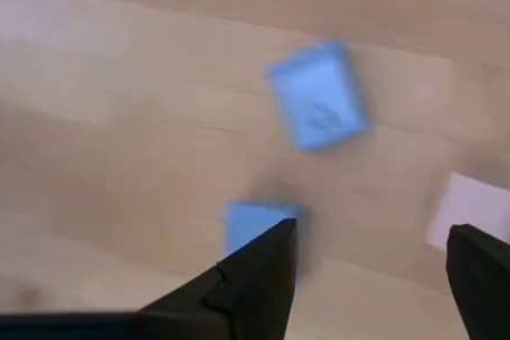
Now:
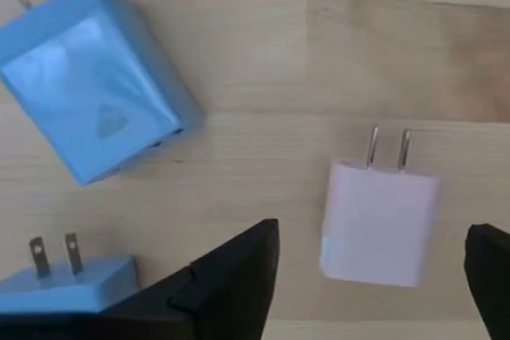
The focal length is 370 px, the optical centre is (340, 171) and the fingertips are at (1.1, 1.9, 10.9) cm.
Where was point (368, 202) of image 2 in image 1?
[468, 201]
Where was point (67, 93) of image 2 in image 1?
[304, 98]
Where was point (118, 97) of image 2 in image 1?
[329, 106]
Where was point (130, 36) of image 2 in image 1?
[345, 74]
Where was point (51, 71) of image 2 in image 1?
[299, 85]
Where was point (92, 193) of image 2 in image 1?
[294, 160]
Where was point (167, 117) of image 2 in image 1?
[351, 122]
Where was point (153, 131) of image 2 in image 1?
[342, 129]
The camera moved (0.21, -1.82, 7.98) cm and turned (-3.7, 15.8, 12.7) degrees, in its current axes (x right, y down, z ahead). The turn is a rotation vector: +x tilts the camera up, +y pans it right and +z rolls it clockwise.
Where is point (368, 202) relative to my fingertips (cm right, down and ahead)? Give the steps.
Match in image 1: (468, 201)
Lens distortion: small
Corrected for the turn = (468, 201) rotated by (3.7, -15.8, -12.7) degrees = (363, 160)
Disparity in y = 160 - 202 = -42 px
Pixels from centre = 160 - 171 = -11 px
Depth = (focal length × move down - pixels from centre × move ahead) / disparity = (370 × (-1.82) - (-11) × 7.98) / (-42) = (-673.4 - (-87.78)) / (-42) = -585.62 / (-42) = 13.9 cm
Right of the camera = (x - centre x) × depth / focal length = (368 - 340) × 13.9 / 370 = 1.1 cm
Down from the camera = (y - centre y) × depth / focal length = (202 - 171) × 13.9 / 370 = 1.2 cm
Offset = (right, down, depth) - fingertips = (1.1, 1.2, 13.9) - (1.1, 1.9, 10.9) = (0.0, -0.7, 3.0) cm
Between the fingers? no
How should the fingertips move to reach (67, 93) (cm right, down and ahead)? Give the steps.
Match in image 1: (304, 98)
Lens distortion: small
Corrected for the turn = (304, 98) rotated by (3.7, -15.8, -12.7) degrees = (175, 89)
Disparity in x = 175 - 67 = 108 px
Pixels from centre = 175 - 340 = -165 px
Depth = (focal length × move right - pixels from centre × move ahead) / disparity = (370 × 0.21 - (-165) × 7.98) / 108 = (77.7 - (-1316.7)) / 108 = 1394.4 / 108 = 12.9 cm
Right of the camera = (x - centre x) × depth / focal length = (67 - 340) × 12.9 / 370 = -9.5 cm
Down from the camera = (y - centre y) × depth / focal length = (93 - 171) × 12.9 / 370 = -2.7 cm
Offset = (right, down, depth) - fingertips = (-9.5, -2.7, 12.9) - (1.1, 1.9, 10.9) = (-10.6, -4.6, 2.0) cm
Between the fingers? no
